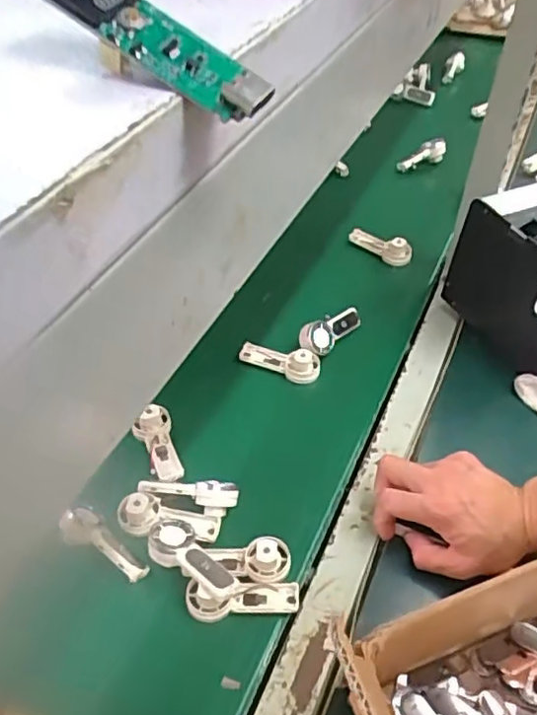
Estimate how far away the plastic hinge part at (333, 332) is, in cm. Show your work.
Endpoints: (298, 345), (360, 322)
Real size ≈ 7.7 cm
Size in the image = √((360 − 298)² + (345 − 322)²) = 66 px
Focal length ≈ 620 px
Depth = focal length × real size / size in the image = 620 × 7.7 / 66 = 72.3 cm
